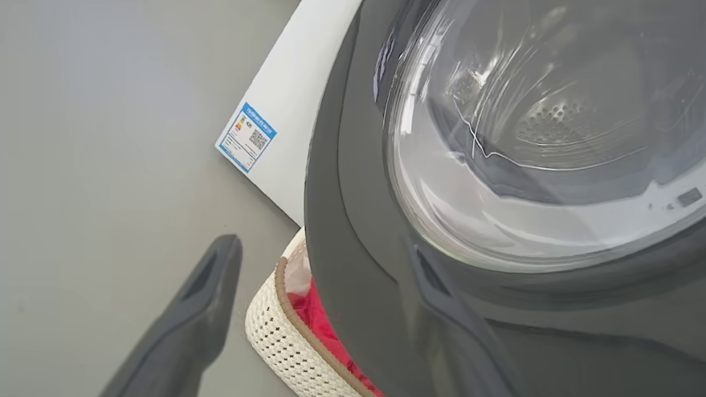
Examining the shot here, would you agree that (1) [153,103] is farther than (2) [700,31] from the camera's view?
Yes

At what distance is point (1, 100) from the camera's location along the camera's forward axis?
0.507m

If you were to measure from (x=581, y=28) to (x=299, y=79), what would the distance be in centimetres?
35.4

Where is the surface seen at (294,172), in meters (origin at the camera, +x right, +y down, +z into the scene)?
(-0.098, -0.044, 0.650)

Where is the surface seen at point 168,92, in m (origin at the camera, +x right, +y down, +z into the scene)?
(-0.359, -0.206, 0.724)

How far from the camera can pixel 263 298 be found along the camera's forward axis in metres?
0.495

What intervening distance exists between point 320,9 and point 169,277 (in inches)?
16.41

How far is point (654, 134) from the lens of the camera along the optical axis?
0.479 metres

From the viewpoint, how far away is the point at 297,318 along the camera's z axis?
464mm

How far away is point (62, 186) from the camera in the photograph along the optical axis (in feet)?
1.653

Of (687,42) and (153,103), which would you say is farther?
(153,103)

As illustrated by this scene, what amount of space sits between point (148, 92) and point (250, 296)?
43.0cm

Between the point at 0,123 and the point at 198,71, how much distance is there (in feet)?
1.292

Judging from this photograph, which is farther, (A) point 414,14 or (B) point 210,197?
(B) point 210,197

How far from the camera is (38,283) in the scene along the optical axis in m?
0.426

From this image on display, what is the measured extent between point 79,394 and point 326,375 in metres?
0.269

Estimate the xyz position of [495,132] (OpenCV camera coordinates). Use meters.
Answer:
(0.193, -0.092, 0.554)

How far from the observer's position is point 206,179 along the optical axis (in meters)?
0.670

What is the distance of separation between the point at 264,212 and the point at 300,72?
27.3cm

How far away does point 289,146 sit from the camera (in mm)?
629

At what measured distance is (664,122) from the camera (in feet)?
1.537
